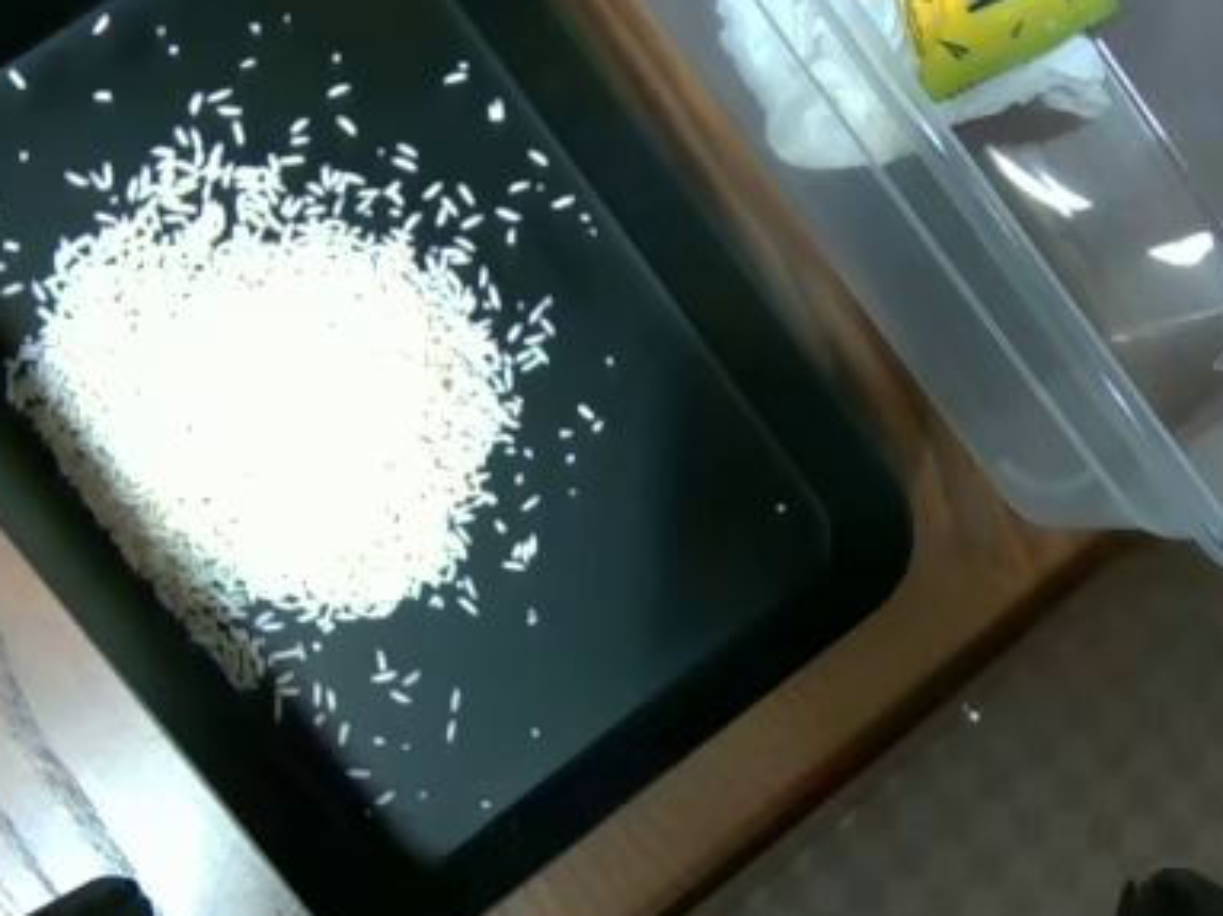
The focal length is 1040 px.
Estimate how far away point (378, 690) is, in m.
0.293
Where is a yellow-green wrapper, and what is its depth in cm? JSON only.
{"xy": [1020, 33], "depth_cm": 27.5}
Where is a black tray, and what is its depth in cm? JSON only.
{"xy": [729, 534], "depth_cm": 30.8}
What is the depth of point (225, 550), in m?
0.288
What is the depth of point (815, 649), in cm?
29.7
